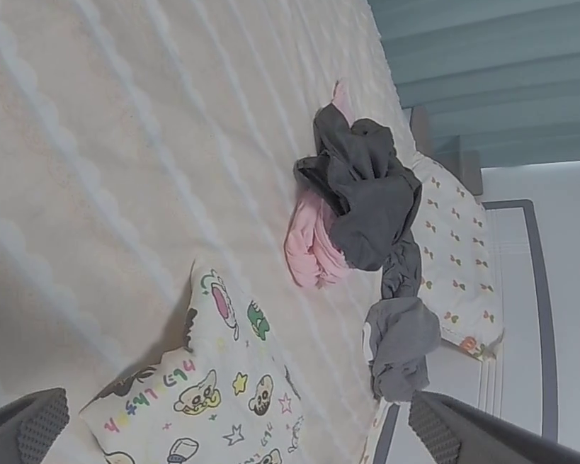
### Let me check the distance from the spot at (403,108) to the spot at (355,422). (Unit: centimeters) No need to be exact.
Around 145 cm, point to point.

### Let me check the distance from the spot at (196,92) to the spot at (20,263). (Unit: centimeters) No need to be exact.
Around 24 cm, point to point.

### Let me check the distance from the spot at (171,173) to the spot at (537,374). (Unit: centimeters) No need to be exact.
Around 109 cm, point to point.

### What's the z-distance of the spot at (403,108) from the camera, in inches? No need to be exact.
Approximately 67 in.

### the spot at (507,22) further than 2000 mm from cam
No

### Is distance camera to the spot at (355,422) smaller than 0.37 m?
No

